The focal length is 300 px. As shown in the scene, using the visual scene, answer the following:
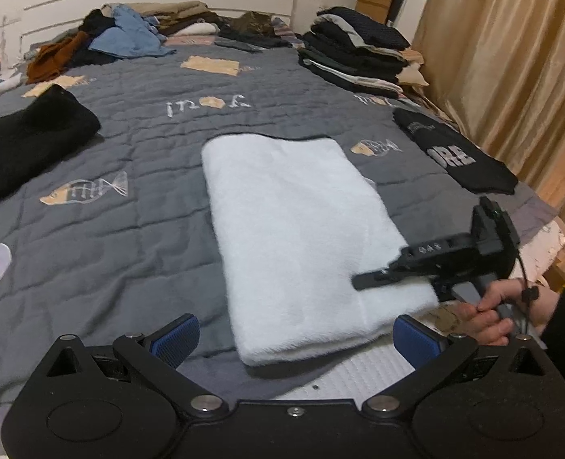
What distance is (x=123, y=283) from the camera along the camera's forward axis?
27.2cm

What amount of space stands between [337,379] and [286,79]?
2.807 ft

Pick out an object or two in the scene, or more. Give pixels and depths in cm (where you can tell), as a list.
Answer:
- black garment [20, 151]
- gold curtain [530, 77]: 92.2 cm
- grey quilt [126, 218]: 33.6 cm
- folded white fleece garment [304, 235]: 30.5 cm

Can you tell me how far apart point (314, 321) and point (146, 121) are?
0.499 m

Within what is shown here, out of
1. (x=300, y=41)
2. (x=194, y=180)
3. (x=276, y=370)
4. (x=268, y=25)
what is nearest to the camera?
(x=276, y=370)

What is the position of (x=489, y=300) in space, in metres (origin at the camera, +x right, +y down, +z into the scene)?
(0.193, 0.065, 0.228)

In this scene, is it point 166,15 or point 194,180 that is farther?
point 166,15

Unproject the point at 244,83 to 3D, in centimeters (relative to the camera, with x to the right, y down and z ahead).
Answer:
(-10.9, -40.2, 76.3)

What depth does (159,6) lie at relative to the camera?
1.096 m

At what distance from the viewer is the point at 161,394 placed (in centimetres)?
6.2

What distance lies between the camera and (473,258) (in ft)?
0.818

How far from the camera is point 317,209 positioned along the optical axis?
1.118 ft

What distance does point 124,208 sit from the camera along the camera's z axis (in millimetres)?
348

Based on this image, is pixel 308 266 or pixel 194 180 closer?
pixel 308 266

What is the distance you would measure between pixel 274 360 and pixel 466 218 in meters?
0.454

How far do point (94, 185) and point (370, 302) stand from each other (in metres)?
0.386

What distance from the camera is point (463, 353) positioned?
0.072 meters

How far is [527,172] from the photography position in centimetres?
109.8
